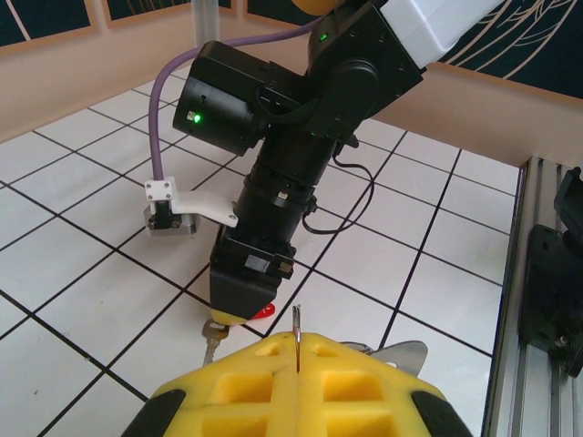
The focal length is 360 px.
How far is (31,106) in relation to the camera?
1.896 feet

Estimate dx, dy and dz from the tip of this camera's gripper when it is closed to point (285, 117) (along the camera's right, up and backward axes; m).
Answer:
(-0.004, 0.102, -0.144)

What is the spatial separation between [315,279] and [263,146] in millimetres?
184

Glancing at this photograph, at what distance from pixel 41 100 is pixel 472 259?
697 mm

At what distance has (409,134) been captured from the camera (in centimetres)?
65.8

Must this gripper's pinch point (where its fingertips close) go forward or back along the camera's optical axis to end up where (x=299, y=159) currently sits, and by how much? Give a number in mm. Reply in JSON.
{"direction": "forward", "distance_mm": 163}

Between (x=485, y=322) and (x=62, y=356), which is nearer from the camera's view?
(x=62, y=356)

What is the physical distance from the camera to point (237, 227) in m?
0.280

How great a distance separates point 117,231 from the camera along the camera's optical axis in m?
0.426

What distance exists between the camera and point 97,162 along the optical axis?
519 millimetres

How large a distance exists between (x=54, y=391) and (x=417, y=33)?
0.375 metres

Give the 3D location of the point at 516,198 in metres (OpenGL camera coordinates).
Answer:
(0.346, 0.033, -0.544)

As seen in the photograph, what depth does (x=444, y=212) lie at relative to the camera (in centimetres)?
50.3

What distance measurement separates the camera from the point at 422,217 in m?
0.492

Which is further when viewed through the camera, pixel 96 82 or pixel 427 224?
pixel 96 82

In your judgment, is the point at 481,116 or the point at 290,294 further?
the point at 481,116

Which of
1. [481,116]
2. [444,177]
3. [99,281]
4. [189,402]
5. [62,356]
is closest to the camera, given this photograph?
[189,402]

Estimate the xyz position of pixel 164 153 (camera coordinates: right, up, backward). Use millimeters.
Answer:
(-191, 103, -548)

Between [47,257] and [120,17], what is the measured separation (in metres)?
0.491

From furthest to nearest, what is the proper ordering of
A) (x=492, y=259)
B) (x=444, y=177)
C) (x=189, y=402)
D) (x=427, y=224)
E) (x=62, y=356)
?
(x=444, y=177) → (x=427, y=224) → (x=492, y=259) → (x=62, y=356) → (x=189, y=402)

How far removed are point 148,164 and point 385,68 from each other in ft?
1.333

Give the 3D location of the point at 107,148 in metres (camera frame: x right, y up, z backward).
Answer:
(-0.277, 0.109, -0.545)

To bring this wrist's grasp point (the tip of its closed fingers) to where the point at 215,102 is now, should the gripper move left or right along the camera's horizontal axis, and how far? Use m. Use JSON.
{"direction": "left", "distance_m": 0.052}

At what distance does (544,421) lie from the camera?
30.9cm

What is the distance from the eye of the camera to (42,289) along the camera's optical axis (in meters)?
0.361

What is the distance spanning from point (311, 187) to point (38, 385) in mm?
278

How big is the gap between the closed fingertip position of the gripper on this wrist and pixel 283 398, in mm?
32
